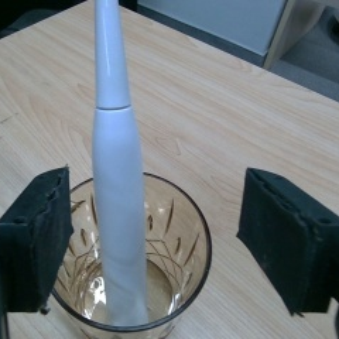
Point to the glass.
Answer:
(178, 240)

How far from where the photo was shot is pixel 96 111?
0.415 ft

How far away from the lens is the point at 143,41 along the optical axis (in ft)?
1.386

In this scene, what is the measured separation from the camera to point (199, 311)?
218 millimetres

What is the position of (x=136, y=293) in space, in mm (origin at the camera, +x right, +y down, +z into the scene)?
(-18, 67, 165)

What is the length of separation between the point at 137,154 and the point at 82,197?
46 millimetres

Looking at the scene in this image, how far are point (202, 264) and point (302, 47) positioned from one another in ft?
5.393

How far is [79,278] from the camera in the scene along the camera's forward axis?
20.2 centimetres

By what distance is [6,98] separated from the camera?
1.083 ft

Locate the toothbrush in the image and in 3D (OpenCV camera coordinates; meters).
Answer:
[119,212], at (-0.024, 0.020, 0.142)

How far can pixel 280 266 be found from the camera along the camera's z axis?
0.276 ft

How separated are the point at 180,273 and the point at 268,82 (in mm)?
278

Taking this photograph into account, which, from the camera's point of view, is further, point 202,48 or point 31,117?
point 202,48

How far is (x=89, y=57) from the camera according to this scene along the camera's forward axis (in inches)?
15.38

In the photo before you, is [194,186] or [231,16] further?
[231,16]

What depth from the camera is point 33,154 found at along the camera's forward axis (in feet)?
0.933

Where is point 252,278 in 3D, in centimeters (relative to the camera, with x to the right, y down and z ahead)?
(6.0, 8.1, 23.7)

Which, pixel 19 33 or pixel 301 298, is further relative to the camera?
pixel 19 33

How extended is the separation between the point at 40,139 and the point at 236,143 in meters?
0.199
